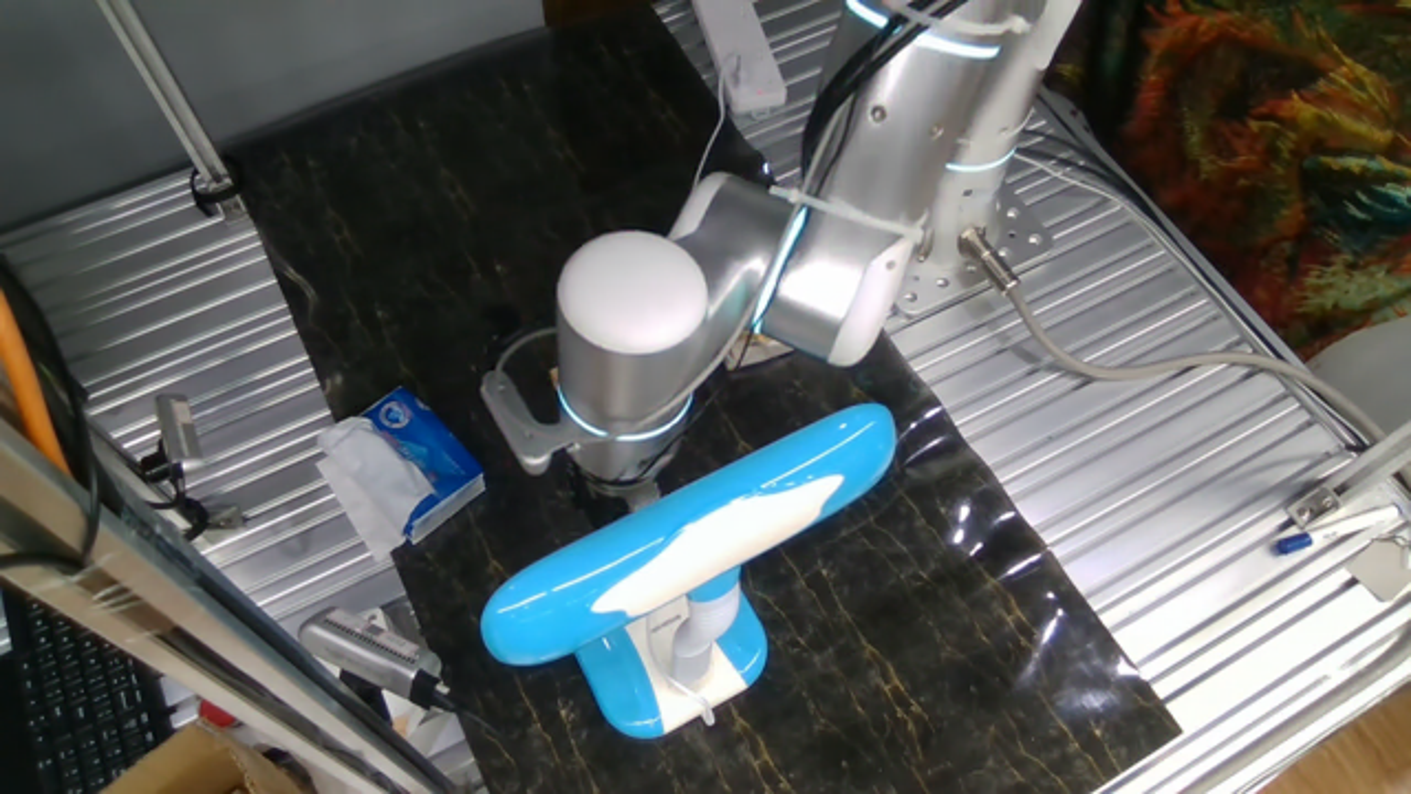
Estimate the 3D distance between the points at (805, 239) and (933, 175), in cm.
9.3
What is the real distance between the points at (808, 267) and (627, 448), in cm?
18.3
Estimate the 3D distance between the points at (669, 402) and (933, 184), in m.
0.227
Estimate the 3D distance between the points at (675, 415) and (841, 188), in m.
0.195
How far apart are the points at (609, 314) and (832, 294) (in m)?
0.173
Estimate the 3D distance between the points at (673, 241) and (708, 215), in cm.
8.3
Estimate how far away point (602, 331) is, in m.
0.614
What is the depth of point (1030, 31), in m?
0.925
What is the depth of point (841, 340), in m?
0.707
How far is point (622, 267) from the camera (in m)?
0.603
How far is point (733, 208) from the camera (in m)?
0.702
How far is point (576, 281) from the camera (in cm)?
60.2
